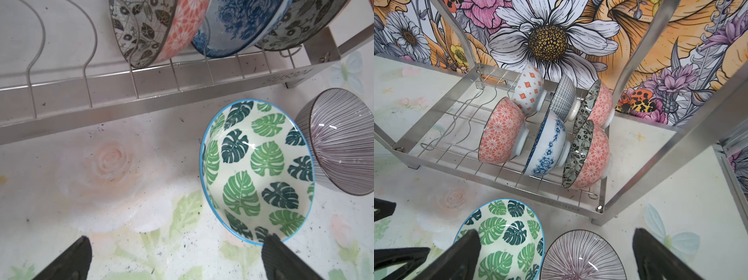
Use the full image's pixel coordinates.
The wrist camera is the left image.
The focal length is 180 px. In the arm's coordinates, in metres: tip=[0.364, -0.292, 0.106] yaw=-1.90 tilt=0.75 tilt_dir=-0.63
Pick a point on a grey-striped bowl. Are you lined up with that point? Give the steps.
Grey-striped bowl: at (347, 141)
Spot straight below the gripper: (152, 223)
Offset right in the picture ≈ 0.243 m
Offset up in the picture ≈ 0.087 m
Picture right, in the arm's axes = (cos(yaw), sin(yaw)) = (cos(-1.90), sin(-1.90)) = (-0.323, -0.946)
Picture up, in the arm's axes = (-sin(yaw), cos(yaw)) = (0.946, -0.323)
Move = offset right * picture right + offset up * picture up = 0.243 * (-0.323, -0.946) + 0.087 * (0.946, -0.323) = (0.004, -0.258) m
Goal = tip + move = (0.364, -0.292) + (0.004, -0.258) = (0.368, -0.550) m
Distance to move = sqrt(0.004^2 + (-0.258)^2) = 0.258 m
Lined up (within 0.02 m)? 0.258 >= 0.02, so no
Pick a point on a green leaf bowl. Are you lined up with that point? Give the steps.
Green leaf bowl: at (258, 169)
Spot straight below the gripper: (152, 223)
Offset right in the picture ≈ 0.121 m
Offset up in the picture ≈ 0.053 m
Picture right, in the arm's axes = (cos(yaw), sin(yaw)) = (cos(-1.90), sin(-1.90)) = (-0.323, -0.946)
Picture up, in the arm's axes = (-sin(yaw), cos(yaw)) = (0.946, -0.323)
Move = offset right * picture right + offset up * picture up = 0.121 * (-0.323, -0.946) + 0.053 * (0.946, -0.323) = (0.011, -0.132) m
Goal = tip + move = (0.364, -0.292) + (0.011, -0.132) = (0.375, -0.424) m
Distance to move = sqrt(0.011^2 + (-0.132)^2) = 0.132 m
Lined up (within 0.02 m)? 0.132 >= 0.02, so no
